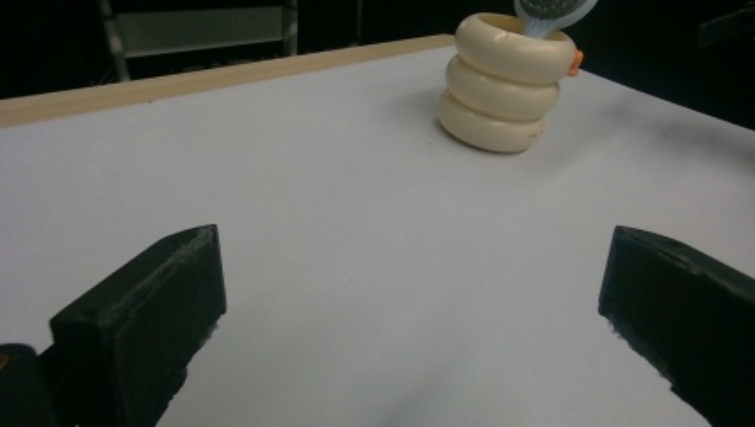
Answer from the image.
> Let's figure out how wide the cream container at pixel (506,68) is. (Unit: cm) Just the number.
9.7
> Give the depth of the cream container at pixel (506,68) relative to the camera. (Unit: cm) Just the number.
30.5
